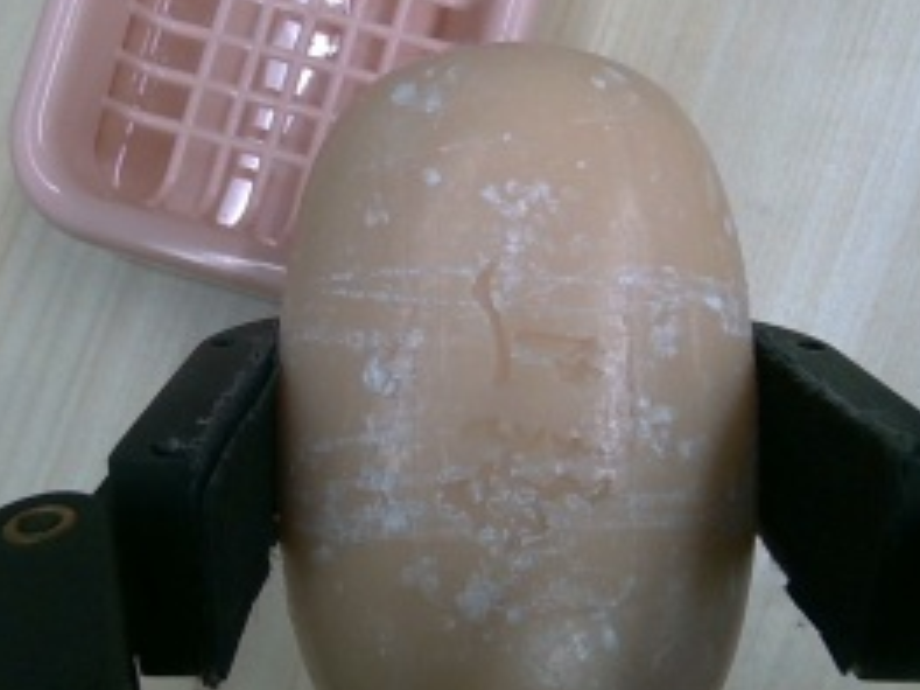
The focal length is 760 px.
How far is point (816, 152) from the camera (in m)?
0.163
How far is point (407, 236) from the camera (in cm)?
7.8
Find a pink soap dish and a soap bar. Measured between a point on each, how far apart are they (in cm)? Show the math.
Pink soap dish: at (225, 64), depth ≈ 15.4 cm
Soap bar: at (515, 380), depth ≈ 7.4 cm
Difference in the image plane ≈ 7.7 cm
Depth difference = 15.4 − 7.4 = 8.0 cm
Straight-line distance = √(difference in the image plane² + depth difference²) = √(7.7² + 8.0²) = 11.1 cm
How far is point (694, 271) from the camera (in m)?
0.080
